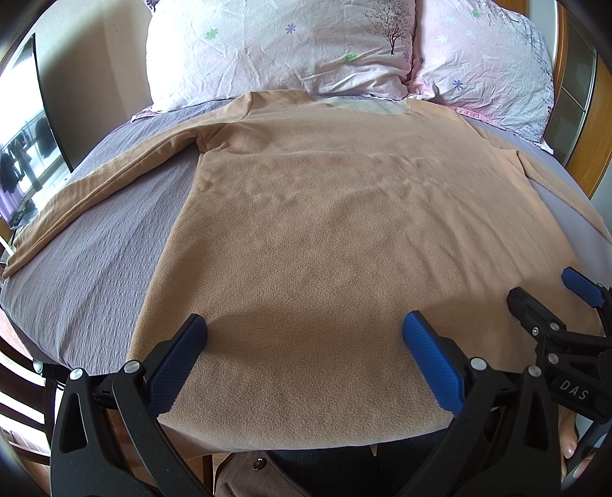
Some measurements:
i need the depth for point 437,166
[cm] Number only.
20.1
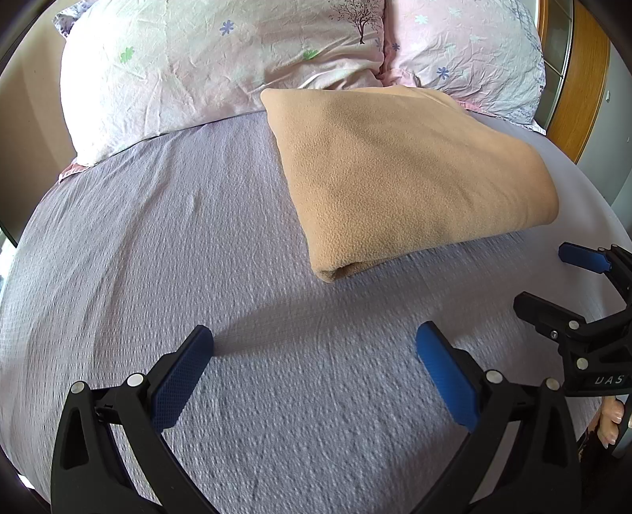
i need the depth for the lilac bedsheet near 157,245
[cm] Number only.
14.8
